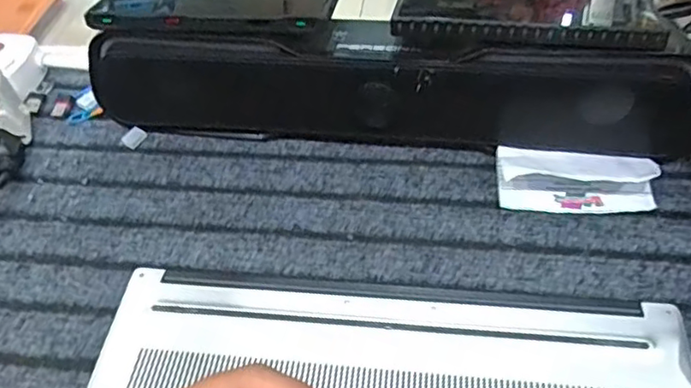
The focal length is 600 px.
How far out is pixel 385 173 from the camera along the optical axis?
1.431ft

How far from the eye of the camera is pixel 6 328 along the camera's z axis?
14.69 inches

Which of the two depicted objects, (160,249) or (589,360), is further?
(160,249)

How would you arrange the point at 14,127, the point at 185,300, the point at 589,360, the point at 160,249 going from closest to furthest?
the point at 589,360 < the point at 185,300 < the point at 160,249 < the point at 14,127

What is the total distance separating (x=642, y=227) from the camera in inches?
15.38

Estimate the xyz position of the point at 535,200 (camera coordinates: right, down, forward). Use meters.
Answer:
(0.129, 0.004, 0.411)

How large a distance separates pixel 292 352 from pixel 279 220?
0.105 meters

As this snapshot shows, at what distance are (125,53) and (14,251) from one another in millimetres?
158

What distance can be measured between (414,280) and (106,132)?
278mm

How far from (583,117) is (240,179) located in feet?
0.803

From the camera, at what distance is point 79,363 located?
13.96 inches

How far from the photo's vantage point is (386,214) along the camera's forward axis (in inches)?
16.20

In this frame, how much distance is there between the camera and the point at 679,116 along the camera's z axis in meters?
0.390

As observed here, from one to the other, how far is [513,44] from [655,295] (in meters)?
0.175

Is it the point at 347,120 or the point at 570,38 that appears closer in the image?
the point at 570,38

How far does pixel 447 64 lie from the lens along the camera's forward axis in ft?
1.297

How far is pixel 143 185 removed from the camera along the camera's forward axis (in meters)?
0.448

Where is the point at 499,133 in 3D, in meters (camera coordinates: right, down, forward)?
(0.110, -0.043, 0.434)

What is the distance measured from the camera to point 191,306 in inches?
14.22

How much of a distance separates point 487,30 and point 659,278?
0.607 feet

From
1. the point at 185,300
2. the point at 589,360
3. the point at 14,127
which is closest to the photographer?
the point at 589,360

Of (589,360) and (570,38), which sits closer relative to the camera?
(589,360)

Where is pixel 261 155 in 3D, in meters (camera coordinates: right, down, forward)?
(-0.064, -0.029, 0.458)
